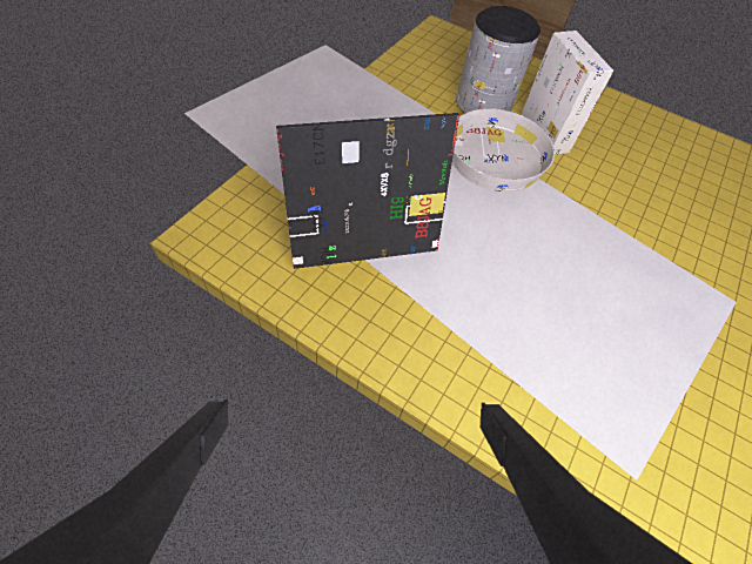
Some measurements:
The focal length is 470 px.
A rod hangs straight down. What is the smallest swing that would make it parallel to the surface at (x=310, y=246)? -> 13 deg
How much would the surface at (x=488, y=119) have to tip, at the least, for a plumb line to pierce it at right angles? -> 74 deg
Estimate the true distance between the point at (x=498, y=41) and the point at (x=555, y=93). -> 89 mm
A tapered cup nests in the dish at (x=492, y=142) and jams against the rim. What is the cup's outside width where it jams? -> 120 mm
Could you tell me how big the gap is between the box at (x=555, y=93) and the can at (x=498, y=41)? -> 14 mm
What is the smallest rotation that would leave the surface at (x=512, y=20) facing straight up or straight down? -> 0 deg
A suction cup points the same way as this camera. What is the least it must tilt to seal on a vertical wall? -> 56 deg
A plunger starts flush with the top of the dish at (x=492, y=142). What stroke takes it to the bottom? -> 21 mm
